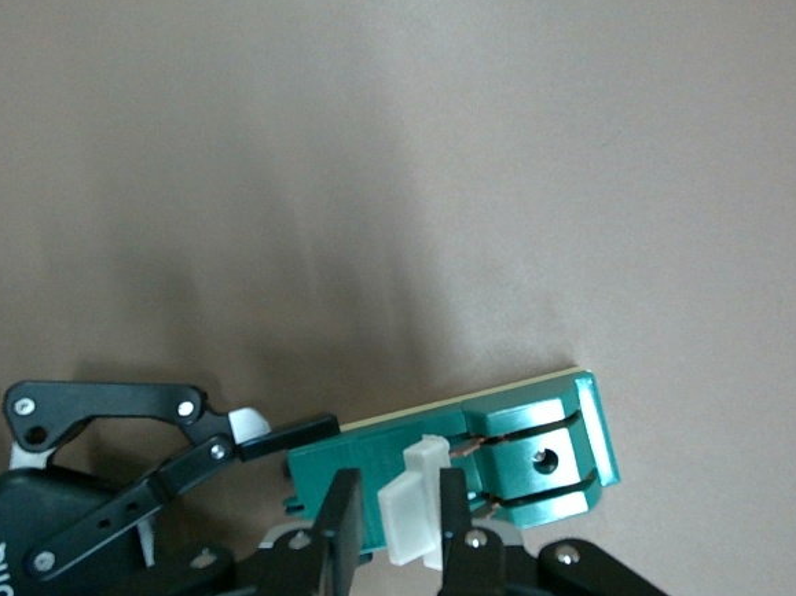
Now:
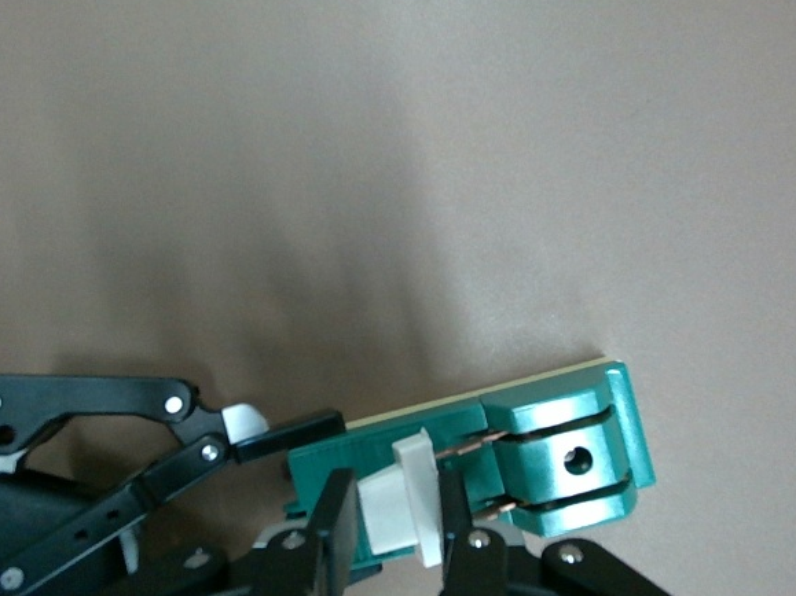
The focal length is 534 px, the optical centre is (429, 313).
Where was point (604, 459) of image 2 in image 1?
[569, 460]
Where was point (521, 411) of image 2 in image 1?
[496, 416]
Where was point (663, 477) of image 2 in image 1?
[629, 476]
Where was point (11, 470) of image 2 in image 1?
[42, 466]
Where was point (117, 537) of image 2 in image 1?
[136, 526]
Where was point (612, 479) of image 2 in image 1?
[576, 478]
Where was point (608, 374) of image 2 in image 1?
[576, 382]
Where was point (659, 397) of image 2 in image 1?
[627, 403]
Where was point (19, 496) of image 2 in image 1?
[50, 488]
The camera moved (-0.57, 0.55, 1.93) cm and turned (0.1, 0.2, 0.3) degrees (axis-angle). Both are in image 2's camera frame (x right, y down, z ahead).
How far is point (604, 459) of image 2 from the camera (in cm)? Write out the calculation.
Match in image 1: (569, 460)
Lens distortion: small
Corrected for the turn = (569, 460) rotated by (-0.1, -0.2, -0.3) degrees = (568, 460)
Parallax in x = 568 - 604 = -36 px
Pixels from centre = 568 - 429 = 139 px
Depth = (focal length * move right - pixels from centre * move ahead) / parallax = (534 * (-0.57) - 139 * 1.93) / (-36) = (-304.38 - 268.27) / (-36) = -572.65 / (-36) = 15.9 cm
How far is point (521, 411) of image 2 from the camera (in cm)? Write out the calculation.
Match in image 1: (496, 416)
Lens distortion: small
Corrected for the turn = (496, 416) rotated by (-0.1, -0.2, -0.3) degrees = (495, 417)
Parallax in x = 495 - 521 = -26 px
Pixels from centre = 495 - 429 = 66 px
Depth = (focal length * move right - pixels from centre * move ahead) / parallax = (534 * (-0.57) - 66 * 1.93) / (-26) = (-304.38 - 127.38) / (-26) = -431.76 / (-26) = 16.6 cm
